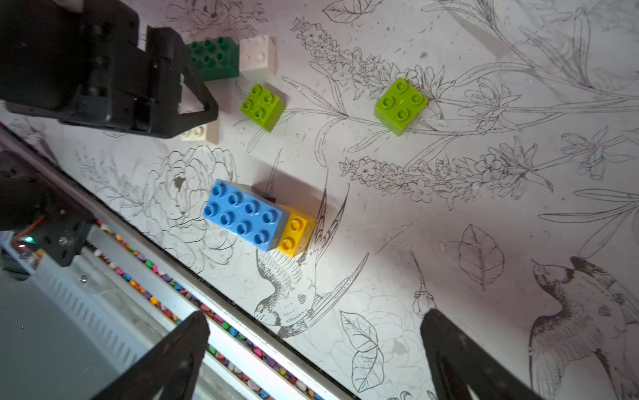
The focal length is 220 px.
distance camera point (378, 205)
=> 21.0 centimetres
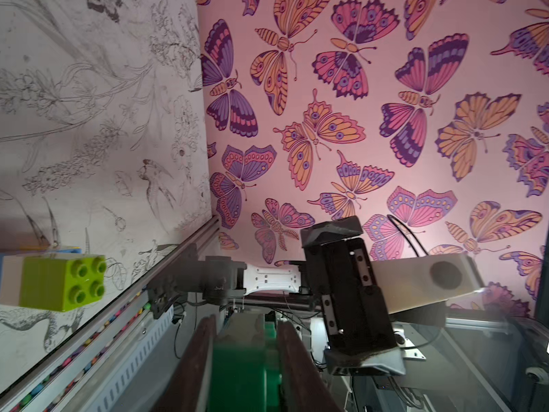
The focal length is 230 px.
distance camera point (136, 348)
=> 36.0 centimetres
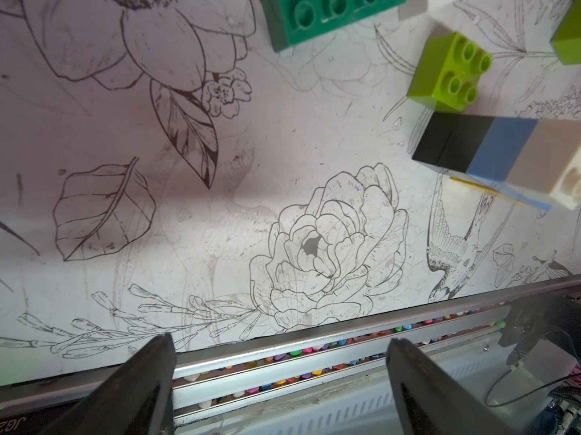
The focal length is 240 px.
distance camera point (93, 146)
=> 10.6 centimetres
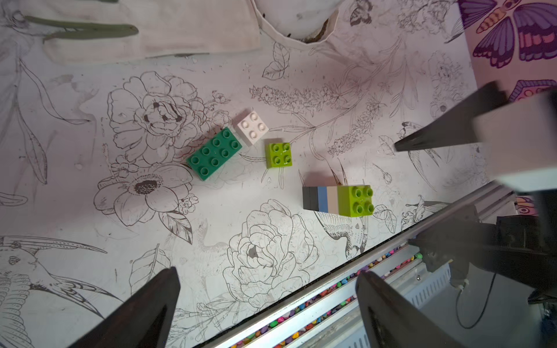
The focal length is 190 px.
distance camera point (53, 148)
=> 19.8 centimetres
